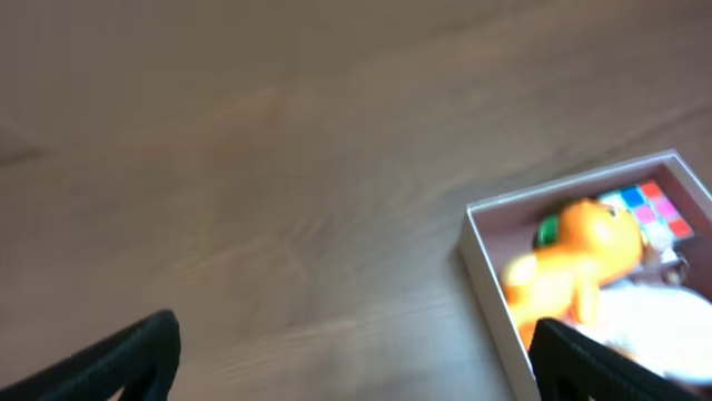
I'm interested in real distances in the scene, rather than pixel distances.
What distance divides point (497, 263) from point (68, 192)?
60.1 centimetres

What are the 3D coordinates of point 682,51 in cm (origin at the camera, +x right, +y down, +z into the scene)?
(42.5, -19.7, 47.1)

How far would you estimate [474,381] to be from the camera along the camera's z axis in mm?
340

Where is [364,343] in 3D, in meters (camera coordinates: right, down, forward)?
(0.005, 0.145, 0.371)

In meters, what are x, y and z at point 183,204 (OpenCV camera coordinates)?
(-0.238, 0.003, 0.487)

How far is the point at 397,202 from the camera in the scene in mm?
437

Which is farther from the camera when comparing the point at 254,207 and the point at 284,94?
the point at 284,94

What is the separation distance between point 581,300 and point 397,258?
0.592 ft

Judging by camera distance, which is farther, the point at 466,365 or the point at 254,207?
the point at 254,207

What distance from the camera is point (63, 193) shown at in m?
0.529

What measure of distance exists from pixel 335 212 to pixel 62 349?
357 mm

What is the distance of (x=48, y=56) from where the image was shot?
441mm

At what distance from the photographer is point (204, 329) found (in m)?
0.403

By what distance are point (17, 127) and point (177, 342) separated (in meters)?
0.637

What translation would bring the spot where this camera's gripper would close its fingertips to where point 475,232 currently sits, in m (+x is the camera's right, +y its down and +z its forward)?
(0.101, -0.008, 0.216)

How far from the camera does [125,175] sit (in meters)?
0.526

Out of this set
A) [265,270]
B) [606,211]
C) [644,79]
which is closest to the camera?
[606,211]

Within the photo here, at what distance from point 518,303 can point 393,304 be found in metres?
0.131

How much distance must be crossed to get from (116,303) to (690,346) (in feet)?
1.881

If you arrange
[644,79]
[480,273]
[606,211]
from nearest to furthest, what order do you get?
[606,211], [480,273], [644,79]

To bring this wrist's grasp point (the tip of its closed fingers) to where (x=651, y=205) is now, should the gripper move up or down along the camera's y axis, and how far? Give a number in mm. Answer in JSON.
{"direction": "up", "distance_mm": 30}

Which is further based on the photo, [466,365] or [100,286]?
[100,286]

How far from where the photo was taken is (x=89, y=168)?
0.544m

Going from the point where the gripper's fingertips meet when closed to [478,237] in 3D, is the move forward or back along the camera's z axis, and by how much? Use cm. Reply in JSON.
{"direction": "forward", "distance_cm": 21.4}

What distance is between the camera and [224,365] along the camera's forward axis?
382 millimetres

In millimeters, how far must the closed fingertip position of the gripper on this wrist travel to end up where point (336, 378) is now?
301

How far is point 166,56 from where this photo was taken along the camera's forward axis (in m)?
0.480
